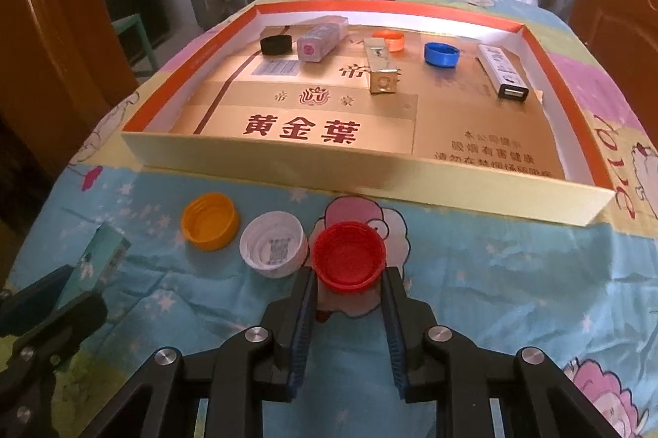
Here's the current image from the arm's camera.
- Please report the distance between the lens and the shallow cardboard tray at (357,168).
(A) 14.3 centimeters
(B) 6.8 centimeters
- A
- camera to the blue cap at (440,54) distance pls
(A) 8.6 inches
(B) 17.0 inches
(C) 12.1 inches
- A
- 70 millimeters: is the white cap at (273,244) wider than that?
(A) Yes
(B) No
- B
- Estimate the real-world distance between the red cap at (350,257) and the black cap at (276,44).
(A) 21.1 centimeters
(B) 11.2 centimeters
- A
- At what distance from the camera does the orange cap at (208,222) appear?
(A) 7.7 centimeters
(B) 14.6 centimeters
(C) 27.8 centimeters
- B
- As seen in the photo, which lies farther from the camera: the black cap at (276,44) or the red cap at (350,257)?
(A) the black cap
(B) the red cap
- A
